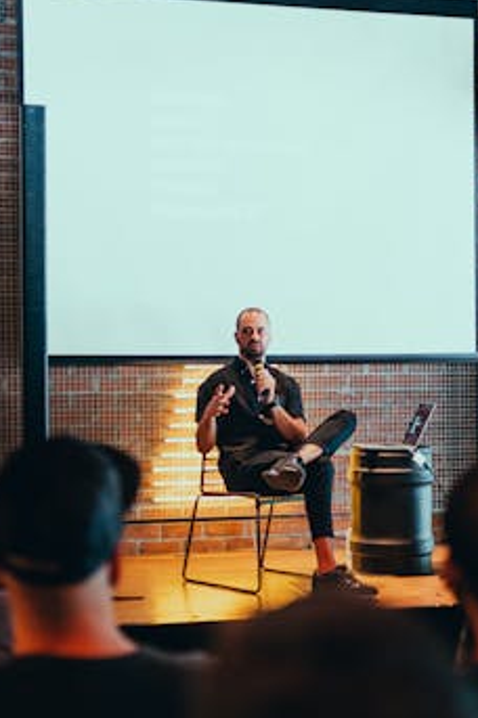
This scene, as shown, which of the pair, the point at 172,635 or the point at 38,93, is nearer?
the point at 172,635

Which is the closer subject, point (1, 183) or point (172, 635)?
point (172, 635)

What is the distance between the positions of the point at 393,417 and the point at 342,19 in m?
2.03

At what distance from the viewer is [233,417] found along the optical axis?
536 cm

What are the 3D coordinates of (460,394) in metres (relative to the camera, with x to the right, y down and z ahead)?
(1.15, 0.19, 6.43)

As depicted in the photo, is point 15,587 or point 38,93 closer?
point 15,587

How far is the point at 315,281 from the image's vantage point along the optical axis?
244 inches

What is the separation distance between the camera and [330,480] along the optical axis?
523cm

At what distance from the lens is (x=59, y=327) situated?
5882 millimetres

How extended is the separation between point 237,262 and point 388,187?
2.89 ft

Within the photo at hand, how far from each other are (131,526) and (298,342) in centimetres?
123

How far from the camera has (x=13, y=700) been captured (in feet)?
4.60

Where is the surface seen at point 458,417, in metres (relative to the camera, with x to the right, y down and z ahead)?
(1.15, 0.31, 6.44)

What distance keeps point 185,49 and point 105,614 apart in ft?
15.8

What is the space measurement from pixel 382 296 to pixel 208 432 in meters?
1.50

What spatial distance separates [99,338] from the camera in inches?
233

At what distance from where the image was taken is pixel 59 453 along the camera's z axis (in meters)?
1.73

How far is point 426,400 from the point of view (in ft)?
20.9

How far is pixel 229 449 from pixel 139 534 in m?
1.06

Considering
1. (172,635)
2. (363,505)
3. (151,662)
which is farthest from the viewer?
(363,505)

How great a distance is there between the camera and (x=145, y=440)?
594 centimetres

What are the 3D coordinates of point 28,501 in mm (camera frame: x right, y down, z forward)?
(-283, 192, 1657)

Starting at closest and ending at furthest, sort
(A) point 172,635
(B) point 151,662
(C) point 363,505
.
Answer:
(B) point 151,662
(A) point 172,635
(C) point 363,505
